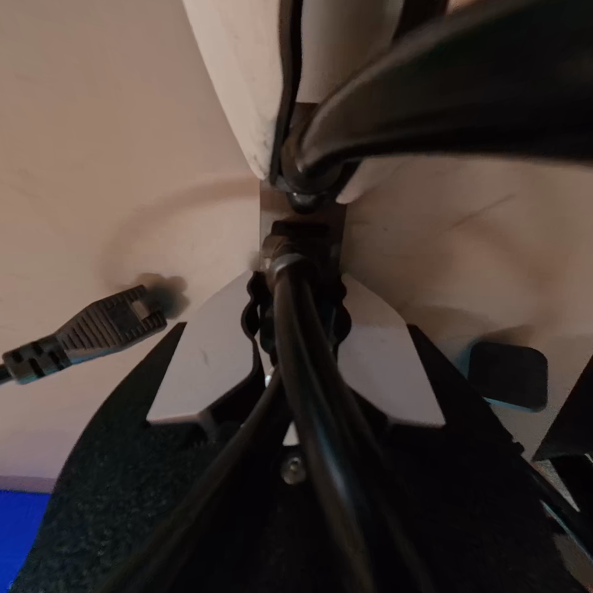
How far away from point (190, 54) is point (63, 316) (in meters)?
0.172

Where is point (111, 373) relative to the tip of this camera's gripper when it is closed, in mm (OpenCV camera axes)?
(-136, 68, 41)

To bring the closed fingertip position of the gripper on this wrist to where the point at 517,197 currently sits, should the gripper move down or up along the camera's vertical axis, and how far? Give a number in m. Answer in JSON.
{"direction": "up", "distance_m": 0.040}

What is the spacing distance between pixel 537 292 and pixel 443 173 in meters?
0.092

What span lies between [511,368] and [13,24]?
29.0 centimetres

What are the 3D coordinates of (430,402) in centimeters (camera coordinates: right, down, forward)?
(3.5, 2.8, 6.5)

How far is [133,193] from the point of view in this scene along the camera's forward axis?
134mm

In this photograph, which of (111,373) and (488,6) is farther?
(111,373)

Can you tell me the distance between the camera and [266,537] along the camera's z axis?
4.1cm

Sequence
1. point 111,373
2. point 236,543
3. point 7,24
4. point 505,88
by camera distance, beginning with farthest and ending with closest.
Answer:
point 111,373
point 7,24
point 236,543
point 505,88

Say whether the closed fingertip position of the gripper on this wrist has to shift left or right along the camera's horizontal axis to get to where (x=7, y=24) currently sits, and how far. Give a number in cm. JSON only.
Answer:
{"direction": "left", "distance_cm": 12.4}

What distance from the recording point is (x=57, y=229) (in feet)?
0.469

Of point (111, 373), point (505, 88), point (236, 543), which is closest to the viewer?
point (505, 88)

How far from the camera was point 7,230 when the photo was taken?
14.4 centimetres

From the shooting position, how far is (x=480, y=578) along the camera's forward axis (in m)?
0.037

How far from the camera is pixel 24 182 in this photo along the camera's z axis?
0.133m

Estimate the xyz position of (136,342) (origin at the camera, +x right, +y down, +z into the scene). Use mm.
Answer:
(-88, 25, 136)

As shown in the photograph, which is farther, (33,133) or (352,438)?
(33,133)

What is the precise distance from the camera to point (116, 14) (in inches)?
4.13

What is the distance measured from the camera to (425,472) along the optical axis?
0.160ft

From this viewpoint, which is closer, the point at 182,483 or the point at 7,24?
the point at 182,483

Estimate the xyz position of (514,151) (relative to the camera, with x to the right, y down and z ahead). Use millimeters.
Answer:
(20, -13, 23)

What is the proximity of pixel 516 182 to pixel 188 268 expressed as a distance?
0.181 m

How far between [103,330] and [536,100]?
0.529 feet

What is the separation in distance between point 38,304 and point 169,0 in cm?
18.3

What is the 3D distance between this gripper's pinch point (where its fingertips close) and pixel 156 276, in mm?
86

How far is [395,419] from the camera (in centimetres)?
6.2
